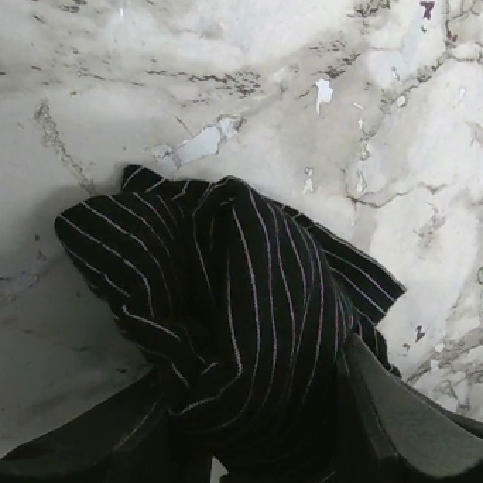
Camera-to-striped cloth located at (233, 290) range in cm? Just the number. 12.0
Estimate the left/right move needed to align the gripper with the striped cloth located at (233, 290). I need it in cm. Just the number. Count right as positive. -0.8
